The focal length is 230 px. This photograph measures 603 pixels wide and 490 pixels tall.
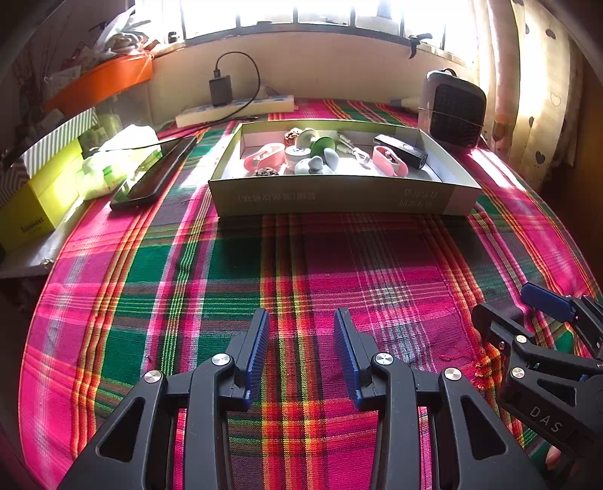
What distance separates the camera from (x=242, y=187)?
162mm

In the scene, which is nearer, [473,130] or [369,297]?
[369,297]

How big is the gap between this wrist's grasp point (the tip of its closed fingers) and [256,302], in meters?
0.029

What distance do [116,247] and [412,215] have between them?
0.275 metres

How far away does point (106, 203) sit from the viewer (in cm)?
21.9

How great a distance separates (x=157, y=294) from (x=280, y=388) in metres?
0.104

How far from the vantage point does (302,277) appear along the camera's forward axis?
14.8cm

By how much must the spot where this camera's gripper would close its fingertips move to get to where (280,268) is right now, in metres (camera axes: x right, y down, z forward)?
(-0.013, -0.027, 0.022)

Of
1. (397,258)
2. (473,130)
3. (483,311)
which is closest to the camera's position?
(483,311)

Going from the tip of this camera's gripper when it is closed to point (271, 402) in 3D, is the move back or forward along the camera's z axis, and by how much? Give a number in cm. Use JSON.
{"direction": "back", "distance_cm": 3.2}

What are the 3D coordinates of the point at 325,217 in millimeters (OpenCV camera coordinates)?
(19, -31, 184)

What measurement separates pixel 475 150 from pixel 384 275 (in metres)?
0.419

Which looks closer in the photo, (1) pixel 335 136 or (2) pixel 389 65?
(1) pixel 335 136

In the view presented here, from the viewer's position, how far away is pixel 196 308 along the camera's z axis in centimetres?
13.3

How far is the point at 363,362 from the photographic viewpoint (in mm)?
76

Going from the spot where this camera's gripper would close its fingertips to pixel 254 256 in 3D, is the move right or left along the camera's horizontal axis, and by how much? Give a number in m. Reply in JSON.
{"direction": "left", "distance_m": 0.033}

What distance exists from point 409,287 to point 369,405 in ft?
0.317

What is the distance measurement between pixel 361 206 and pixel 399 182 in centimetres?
3.7

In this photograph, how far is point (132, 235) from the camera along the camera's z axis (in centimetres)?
17.7

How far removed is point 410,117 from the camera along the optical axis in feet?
1.403

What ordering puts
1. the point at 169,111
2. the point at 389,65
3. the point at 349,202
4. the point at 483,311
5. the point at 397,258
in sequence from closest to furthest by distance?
the point at 483,311 < the point at 397,258 < the point at 349,202 < the point at 389,65 < the point at 169,111

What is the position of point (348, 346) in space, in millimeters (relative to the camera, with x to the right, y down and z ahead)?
(19, 36, 86)

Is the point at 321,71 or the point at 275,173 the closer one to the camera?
the point at 275,173

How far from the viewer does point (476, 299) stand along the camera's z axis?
0.433 feet

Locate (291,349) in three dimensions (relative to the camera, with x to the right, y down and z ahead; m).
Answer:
(-0.005, 0.050, 0.118)

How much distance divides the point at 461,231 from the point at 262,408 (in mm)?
209

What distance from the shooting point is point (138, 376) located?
0.100m
